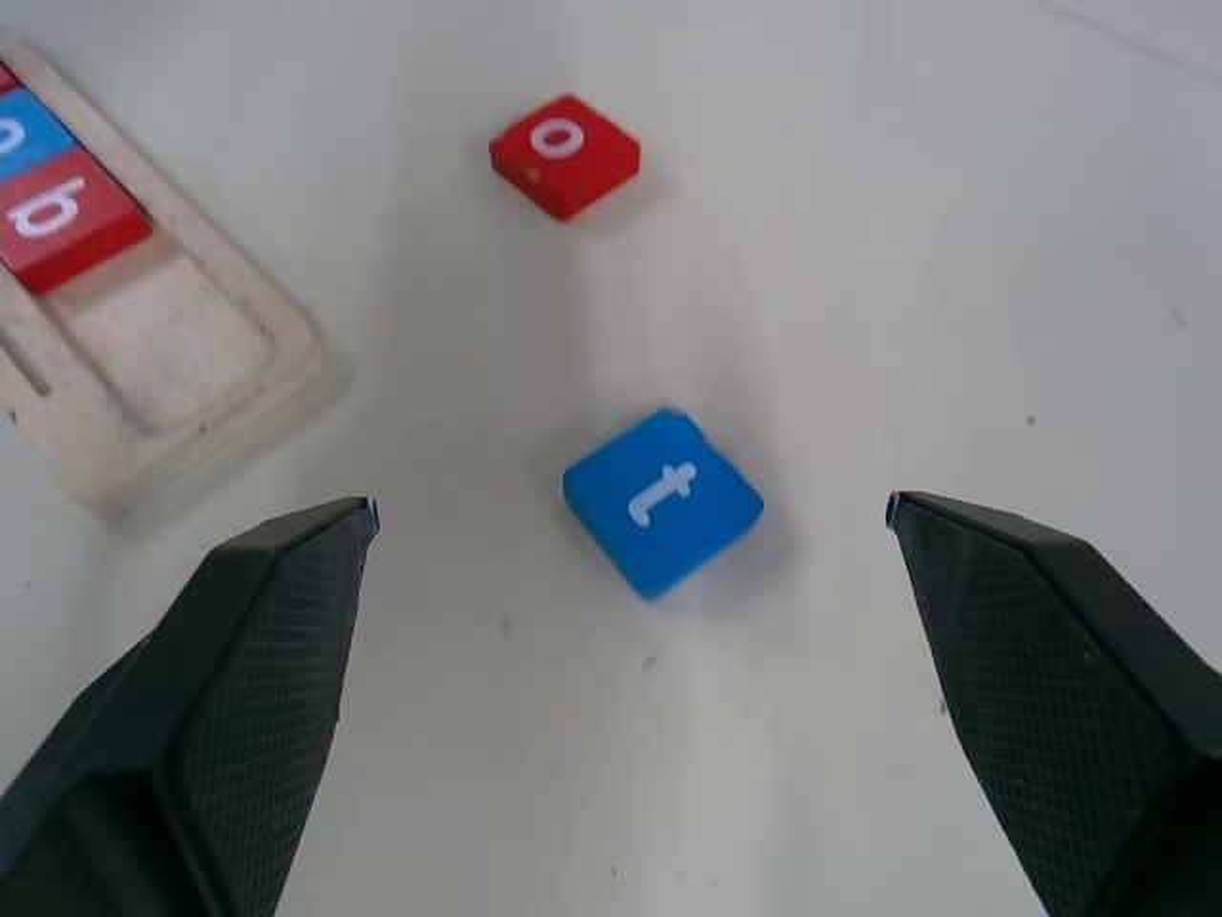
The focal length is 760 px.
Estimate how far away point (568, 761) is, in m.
0.135
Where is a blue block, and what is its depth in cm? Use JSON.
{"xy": [655, 495], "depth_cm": 15.5}
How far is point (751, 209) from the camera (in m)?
0.205
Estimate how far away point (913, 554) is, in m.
0.100
